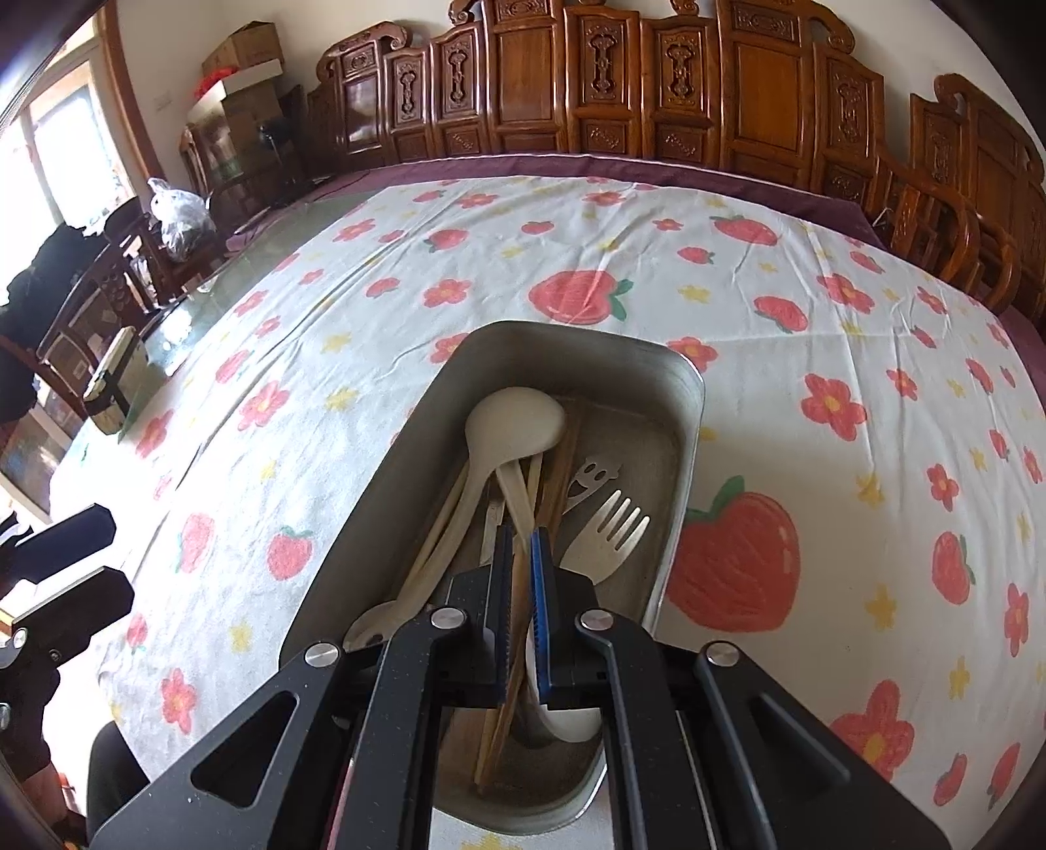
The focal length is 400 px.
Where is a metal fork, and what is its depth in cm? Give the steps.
Location: (609, 530)
Edge pixels: (585, 525), (628, 558)
Span in the image = sqrt((628 - 585)**2 + (558 - 525)**2) = 54 px
Actual span ~ 2.5 cm
Depth = focal length * actual span / span in the image = 400 * 2.5 / 54 = 18.5 cm
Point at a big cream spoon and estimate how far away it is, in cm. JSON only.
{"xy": [517, 418], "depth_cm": 20.8}
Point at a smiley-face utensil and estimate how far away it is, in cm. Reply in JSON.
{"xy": [592, 474], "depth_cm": 20.4}
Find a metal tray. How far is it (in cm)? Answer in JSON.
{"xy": [586, 365], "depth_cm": 21.0}
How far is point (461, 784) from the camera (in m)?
0.122
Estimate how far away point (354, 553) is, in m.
0.151
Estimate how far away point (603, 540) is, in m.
0.173
